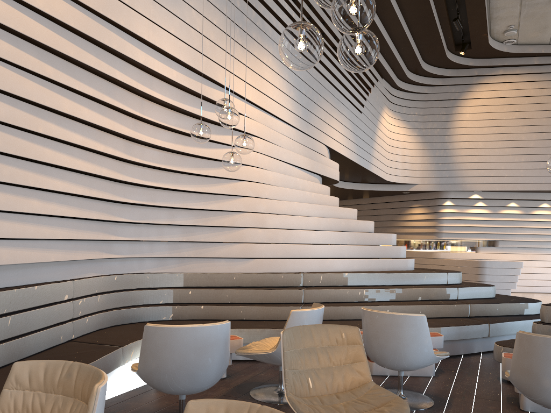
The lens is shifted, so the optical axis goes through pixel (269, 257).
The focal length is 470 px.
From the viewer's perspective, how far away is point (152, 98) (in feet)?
13.8

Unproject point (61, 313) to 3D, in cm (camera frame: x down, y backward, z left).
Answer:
(47, -396, 174)

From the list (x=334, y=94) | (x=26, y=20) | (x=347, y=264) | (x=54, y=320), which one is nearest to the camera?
(x=26, y=20)

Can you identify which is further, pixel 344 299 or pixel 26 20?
pixel 344 299

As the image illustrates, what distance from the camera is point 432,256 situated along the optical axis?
13.4 metres

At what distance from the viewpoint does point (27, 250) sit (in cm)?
343

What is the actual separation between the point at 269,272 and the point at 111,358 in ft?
7.74

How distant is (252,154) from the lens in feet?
18.2

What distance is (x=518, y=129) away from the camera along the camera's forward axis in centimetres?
1191

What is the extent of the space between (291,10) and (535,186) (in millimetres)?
8525

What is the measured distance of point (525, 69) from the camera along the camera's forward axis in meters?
11.7

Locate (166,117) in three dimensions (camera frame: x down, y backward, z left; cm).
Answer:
(-132, -445, 97)

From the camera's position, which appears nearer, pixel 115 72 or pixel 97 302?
pixel 115 72

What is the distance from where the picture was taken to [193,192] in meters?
5.31

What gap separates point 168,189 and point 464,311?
3895mm

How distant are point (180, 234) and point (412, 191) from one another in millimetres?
8924

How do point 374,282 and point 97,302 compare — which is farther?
point 374,282

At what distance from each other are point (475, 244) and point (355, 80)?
663cm

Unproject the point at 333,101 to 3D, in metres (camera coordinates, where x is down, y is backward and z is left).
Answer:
(-2.64, -8.03, -1.07)

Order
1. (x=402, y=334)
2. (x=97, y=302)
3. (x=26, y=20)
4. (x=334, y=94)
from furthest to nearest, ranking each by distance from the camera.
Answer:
1. (x=334, y=94)
2. (x=97, y=302)
3. (x=402, y=334)
4. (x=26, y=20)

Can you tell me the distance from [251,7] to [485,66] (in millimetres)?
8733

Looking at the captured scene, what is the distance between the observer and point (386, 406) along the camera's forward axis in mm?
2643

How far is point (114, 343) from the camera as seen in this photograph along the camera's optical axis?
4.08 metres
